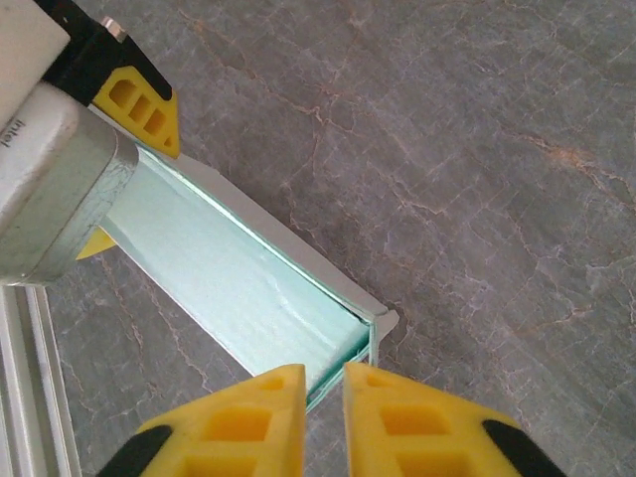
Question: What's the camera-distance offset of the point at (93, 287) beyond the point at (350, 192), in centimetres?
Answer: Depth difference is 3.9 centimeters.

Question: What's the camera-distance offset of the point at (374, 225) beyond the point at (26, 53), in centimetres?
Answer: Depth difference is 16.6 centimeters.

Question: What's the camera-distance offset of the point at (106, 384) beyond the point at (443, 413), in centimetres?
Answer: Depth difference is 19.9 centimeters.

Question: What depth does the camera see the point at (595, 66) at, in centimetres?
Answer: It's 21.8 centimeters away.

